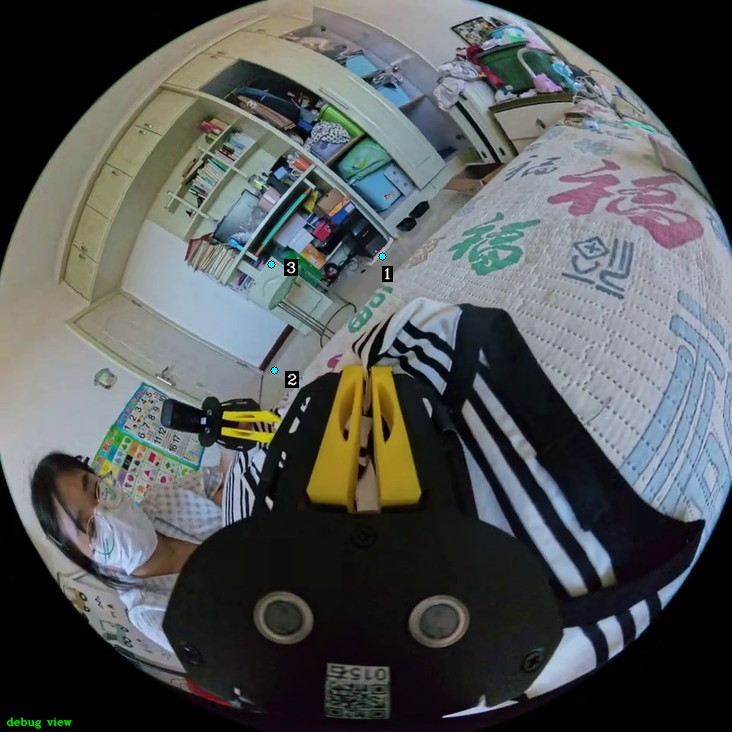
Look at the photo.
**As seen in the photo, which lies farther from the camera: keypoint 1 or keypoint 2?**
Keypoint 2

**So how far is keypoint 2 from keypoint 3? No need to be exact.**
~4ft

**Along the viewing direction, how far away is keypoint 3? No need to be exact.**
~5ft

